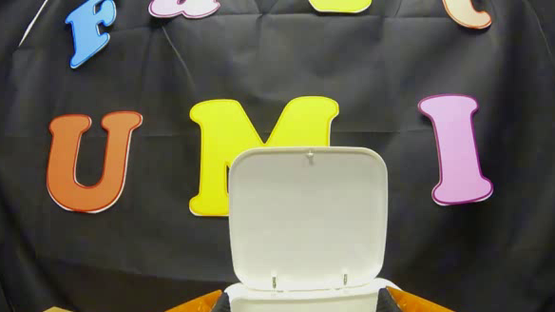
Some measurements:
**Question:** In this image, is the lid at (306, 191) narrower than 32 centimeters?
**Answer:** Yes.

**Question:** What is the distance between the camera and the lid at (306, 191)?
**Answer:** Approximately 30.7 centimeters.

